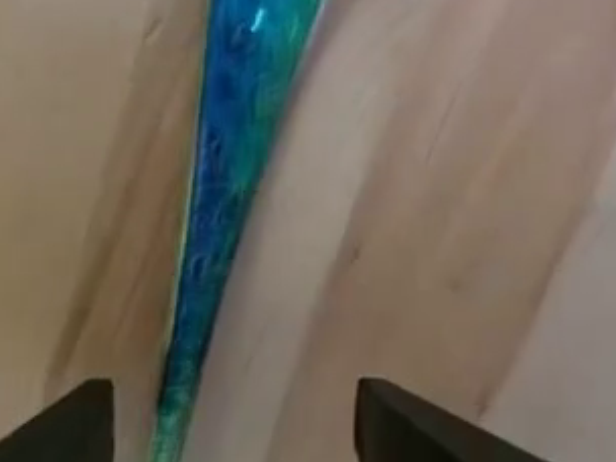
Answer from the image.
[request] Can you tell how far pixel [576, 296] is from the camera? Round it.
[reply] about 14 cm
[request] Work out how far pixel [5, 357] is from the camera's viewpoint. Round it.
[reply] about 11 cm
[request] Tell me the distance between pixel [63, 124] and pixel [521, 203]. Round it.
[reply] about 8 cm
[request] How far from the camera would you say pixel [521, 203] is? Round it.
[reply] about 13 cm
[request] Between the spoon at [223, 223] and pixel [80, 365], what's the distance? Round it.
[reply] about 4 cm
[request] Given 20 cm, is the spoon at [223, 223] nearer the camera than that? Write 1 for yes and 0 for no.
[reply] 1
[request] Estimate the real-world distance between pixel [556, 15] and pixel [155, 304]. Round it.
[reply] about 8 cm
